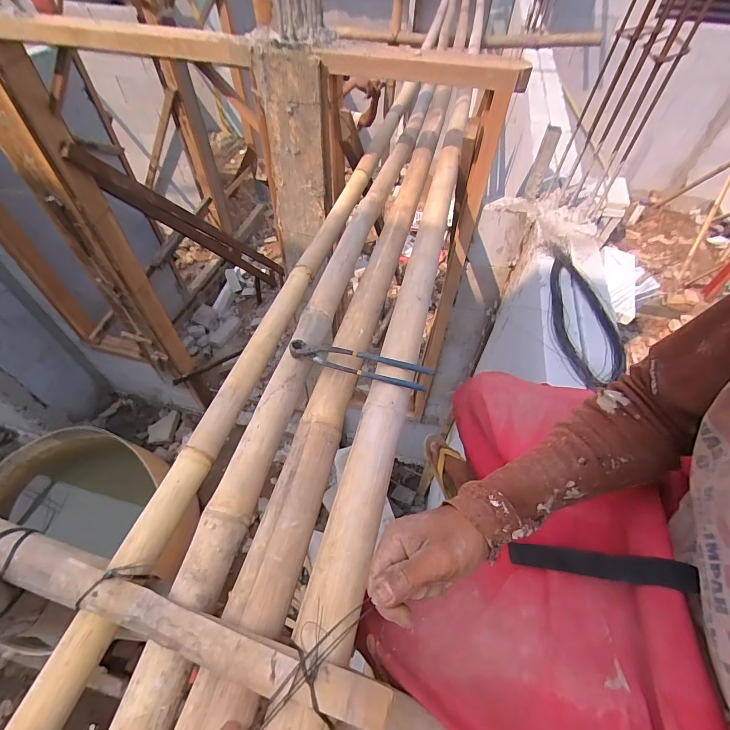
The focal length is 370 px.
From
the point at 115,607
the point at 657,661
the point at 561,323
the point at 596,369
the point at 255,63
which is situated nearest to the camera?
the point at 657,661

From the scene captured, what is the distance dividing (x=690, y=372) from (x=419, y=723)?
41.3cm

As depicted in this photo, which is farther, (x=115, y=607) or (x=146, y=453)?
(x=146, y=453)

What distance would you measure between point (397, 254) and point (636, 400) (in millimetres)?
570

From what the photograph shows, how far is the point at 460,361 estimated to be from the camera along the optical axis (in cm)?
164.0

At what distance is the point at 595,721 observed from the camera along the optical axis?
1.080 ft

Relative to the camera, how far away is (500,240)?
1186 mm

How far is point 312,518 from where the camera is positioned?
45.4cm

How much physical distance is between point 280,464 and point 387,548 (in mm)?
2427

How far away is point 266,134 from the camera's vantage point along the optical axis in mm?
1052

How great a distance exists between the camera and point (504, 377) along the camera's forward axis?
0.66 metres

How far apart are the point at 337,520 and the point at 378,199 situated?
30.26 inches

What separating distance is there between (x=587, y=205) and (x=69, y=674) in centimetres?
134.7

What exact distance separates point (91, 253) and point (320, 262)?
1.39 m

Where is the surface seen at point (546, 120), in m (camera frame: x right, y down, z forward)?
(0.854, -1.151, 1.745)

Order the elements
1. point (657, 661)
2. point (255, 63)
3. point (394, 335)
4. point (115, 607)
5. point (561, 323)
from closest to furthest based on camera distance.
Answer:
point (657, 661) → point (115, 607) → point (394, 335) → point (561, 323) → point (255, 63)

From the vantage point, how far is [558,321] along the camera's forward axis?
0.79 metres

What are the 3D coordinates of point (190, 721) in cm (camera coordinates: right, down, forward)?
(-15.8, 32.4, 33.6)

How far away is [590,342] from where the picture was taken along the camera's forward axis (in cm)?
75.0

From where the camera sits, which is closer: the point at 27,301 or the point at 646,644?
the point at 646,644

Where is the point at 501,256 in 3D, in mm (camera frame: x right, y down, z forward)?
(451, -361, 1227)

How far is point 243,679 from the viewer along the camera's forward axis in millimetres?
333
